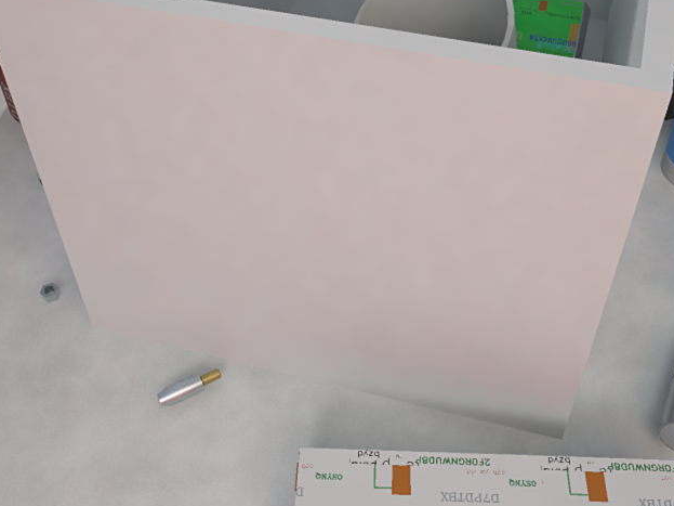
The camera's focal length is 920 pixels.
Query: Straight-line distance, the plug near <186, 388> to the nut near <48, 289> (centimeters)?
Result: About 11.5 centimetres
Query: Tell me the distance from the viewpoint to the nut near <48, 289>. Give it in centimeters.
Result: About 52.9 centimetres
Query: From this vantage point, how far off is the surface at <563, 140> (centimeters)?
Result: About 32.4 centimetres
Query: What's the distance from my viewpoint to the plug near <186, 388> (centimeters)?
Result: About 47.5 centimetres
